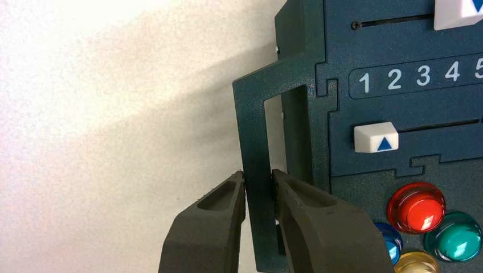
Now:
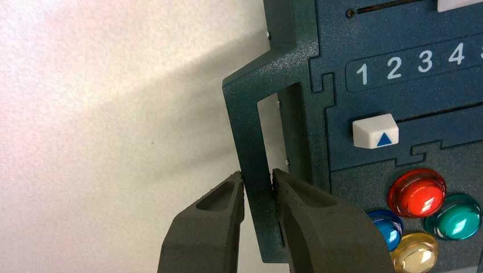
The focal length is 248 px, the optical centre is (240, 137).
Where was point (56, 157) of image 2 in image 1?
[95, 208]
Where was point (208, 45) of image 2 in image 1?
hidden
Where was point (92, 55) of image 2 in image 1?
[141, 121]
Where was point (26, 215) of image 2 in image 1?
[58, 260]
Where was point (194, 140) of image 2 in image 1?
hidden
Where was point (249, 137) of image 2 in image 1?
moved
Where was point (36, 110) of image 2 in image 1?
[85, 166]
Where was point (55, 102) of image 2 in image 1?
[102, 159]
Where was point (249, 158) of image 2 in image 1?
moved
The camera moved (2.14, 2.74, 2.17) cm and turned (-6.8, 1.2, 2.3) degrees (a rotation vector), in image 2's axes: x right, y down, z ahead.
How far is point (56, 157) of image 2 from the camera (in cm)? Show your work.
Same point in image 1: (95, 208)
Lens distortion: small
With the camera's turn undone = (95, 208) rotated by (6.8, -1.2, -2.3) degrees = (94, 183)
Shift in x = 94 - 56 = 38 px
Pixels from centre = 94 - 240 = -146 px
Depth = (focal length × move right - pixels from centre × move ahead) / shift = (248 × 2.14 - (-146) × 2.17) / 38 = (530.72 - (-316.82)) / 38 = 847.54 / 38 = 22.3 cm
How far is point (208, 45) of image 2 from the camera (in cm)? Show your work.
Same point in image 1: hidden, so can't triangulate
Depth by eye ≈ 19.0 cm
